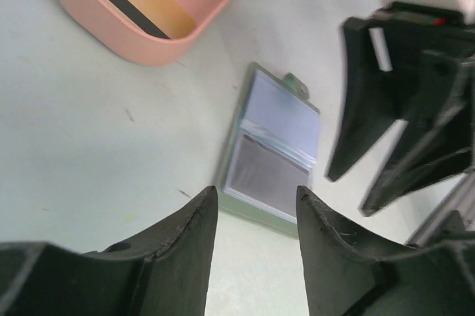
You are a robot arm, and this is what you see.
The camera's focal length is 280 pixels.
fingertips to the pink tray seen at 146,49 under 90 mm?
no

